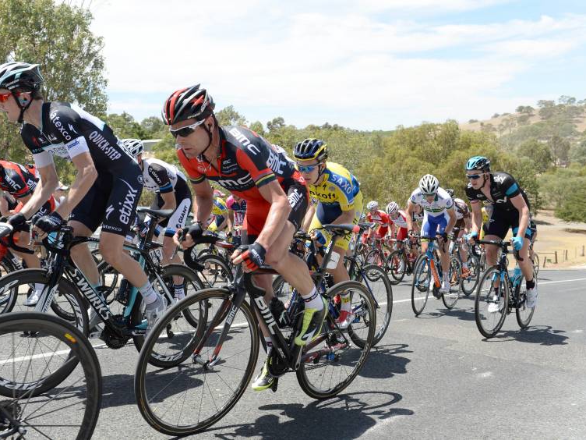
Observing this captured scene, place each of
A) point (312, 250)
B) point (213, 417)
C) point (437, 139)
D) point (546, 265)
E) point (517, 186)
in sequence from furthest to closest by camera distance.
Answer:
point (437, 139) → point (546, 265) → point (517, 186) → point (312, 250) → point (213, 417)

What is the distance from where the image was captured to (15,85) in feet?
14.6

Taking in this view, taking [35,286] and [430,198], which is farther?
[430,198]

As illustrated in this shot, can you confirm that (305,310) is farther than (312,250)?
No

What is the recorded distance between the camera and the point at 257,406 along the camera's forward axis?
14.2 ft

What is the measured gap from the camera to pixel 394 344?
21.4 feet

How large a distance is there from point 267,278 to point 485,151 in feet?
210

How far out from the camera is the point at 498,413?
4350mm

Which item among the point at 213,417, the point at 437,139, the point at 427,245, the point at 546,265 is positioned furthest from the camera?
the point at 437,139

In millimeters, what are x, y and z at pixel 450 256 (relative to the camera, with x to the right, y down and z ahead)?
(2587, 597, 9264)

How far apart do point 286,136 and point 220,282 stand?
191 feet

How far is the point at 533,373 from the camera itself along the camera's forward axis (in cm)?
550

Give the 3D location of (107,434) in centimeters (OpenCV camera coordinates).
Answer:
(-123, 141, 366)

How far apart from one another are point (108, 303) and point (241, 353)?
1.61 meters

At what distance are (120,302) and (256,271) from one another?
163cm

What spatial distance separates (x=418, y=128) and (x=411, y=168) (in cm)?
1000

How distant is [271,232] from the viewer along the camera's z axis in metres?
3.63

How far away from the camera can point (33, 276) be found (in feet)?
13.8

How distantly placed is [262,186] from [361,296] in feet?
5.65

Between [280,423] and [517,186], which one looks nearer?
[280,423]

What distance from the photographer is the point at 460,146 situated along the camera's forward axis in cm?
6589

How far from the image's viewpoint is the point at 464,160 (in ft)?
203

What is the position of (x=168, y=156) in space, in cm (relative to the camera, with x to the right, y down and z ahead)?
(-1443, -737, 6441)
